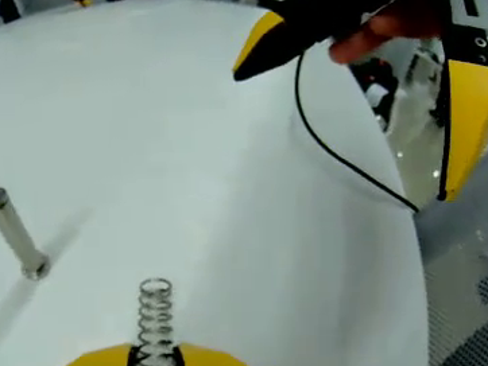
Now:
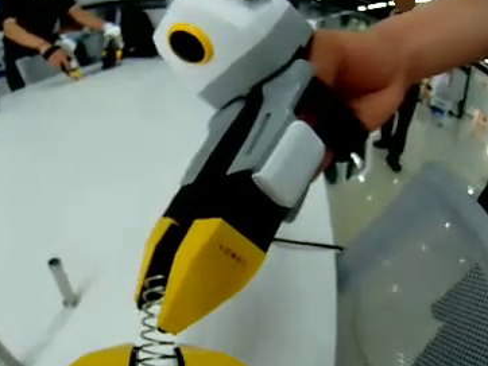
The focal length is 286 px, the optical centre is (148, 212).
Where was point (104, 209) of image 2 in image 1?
[100, 127]
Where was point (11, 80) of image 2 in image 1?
[6, 14]
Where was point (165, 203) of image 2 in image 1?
[188, 124]
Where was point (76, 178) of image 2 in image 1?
[64, 92]
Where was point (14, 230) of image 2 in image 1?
out of view
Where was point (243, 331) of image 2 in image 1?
[322, 329]
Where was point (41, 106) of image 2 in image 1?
[33, 31]
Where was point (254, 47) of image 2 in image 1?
moved
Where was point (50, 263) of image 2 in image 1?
out of view
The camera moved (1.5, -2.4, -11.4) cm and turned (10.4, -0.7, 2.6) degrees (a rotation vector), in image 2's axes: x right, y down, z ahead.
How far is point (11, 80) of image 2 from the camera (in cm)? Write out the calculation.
Same point in image 1: (6, 14)
Lens distortion: too large to triangulate
Depth ≈ 121.7 cm
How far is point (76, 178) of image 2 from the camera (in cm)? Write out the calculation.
Same point in image 1: (64, 92)
Lens distortion: too large to triangulate
Depth ≈ 43.9 cm
